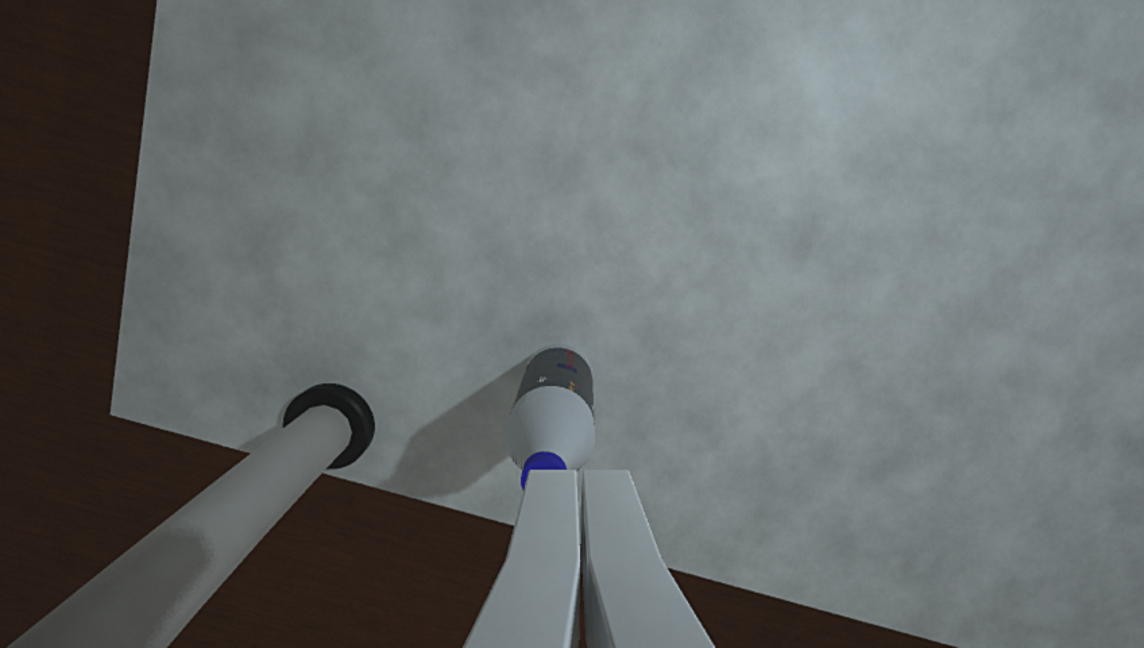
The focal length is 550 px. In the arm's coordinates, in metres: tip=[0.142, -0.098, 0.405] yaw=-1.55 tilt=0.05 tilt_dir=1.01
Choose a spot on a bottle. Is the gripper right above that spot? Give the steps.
Bottle: pixel (552, 413)
Spot straight below the gripper: (583, 265)
Error right in the picture ~ -0.021 m
Error up in the picture ~ -0.089 m
Picture right, in the arm's axes = (cos(yaw), sin(yaw)) = (cos(-1.55), sin(-1.55)) = (0.021, -1.000)
Picture up, in the arm's axes = (-sin(yaw), cos(yaw)) = (1.000, 0.021)
Move = error right * picture right + error up * picture up = -0.021 * (0.021, -1.000) + (-0.089) * (1.000, 0.021) = (-0.089, 0.019) m
New position = tip + move = (0.142, -0.098) + (-0.089, 0.019) = (0.053, -0.079) m
Distance to move = sqrt((-0.089)**2 + 0.019**2) = 0.091 m
Lined up (within 0.02 m)? 0.091 >= 0.02, so no
